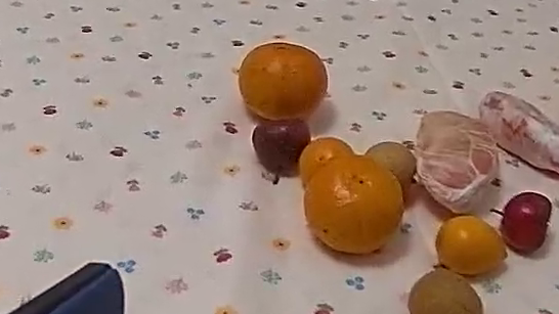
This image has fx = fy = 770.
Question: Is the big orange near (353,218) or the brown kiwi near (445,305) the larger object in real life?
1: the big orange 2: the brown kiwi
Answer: 1

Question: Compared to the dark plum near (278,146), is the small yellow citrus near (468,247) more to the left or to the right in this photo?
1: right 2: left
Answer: 1

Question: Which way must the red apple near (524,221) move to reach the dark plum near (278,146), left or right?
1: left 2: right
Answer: 1

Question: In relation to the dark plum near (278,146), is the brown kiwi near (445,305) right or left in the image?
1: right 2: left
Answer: 1

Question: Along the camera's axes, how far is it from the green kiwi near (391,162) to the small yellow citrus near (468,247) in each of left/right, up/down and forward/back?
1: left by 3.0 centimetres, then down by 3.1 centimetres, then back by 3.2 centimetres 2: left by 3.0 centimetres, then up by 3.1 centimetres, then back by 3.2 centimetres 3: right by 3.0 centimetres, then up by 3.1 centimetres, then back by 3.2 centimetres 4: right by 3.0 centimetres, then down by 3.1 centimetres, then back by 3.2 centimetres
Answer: 4

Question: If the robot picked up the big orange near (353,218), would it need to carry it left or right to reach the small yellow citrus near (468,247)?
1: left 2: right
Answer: 2

